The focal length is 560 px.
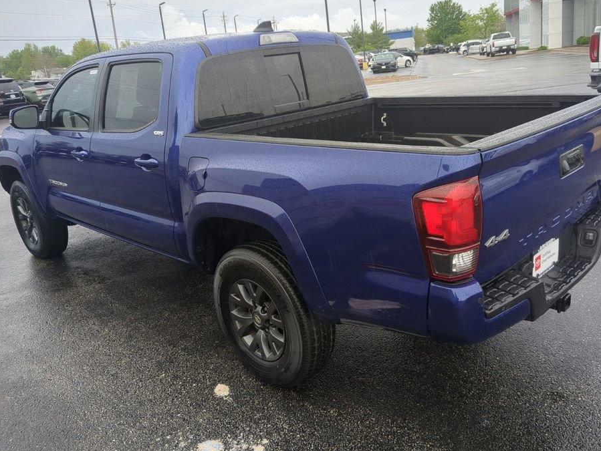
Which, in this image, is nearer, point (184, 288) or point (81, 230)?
point (184, 288)

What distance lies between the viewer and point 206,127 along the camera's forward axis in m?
3.49

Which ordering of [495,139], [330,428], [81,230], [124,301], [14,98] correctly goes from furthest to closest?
[14,98]
[81,230]
[124,301]
[330,428]
[495,139]

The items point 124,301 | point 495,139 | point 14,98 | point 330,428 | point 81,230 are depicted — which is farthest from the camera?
point 14,98

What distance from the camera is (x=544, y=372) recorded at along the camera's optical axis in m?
3.14

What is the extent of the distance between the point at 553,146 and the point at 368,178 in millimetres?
911

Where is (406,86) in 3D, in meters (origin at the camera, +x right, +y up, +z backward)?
(4.57, 5.98, -24.02)

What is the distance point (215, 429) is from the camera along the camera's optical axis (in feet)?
9.54

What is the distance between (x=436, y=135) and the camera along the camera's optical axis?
14.4 feet

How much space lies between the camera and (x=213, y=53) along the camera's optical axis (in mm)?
3569

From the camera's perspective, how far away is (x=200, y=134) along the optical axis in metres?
3.29

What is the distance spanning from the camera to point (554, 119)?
259 cm

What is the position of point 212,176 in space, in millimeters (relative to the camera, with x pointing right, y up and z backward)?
(-483, 273, -3103)

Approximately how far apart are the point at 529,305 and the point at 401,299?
0.61 metres

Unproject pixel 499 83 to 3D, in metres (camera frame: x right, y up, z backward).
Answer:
(7.10, 5.09, -19.93)

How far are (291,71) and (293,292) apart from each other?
1840mm

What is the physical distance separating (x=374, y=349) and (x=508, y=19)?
86.0 m

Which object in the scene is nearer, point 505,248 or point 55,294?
point 505,248

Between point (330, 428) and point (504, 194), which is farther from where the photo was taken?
point (330, 428)

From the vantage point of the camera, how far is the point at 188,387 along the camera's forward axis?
3306mm

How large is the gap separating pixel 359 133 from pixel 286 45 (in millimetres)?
986

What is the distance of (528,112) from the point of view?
3735 mm

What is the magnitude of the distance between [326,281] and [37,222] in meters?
3.96
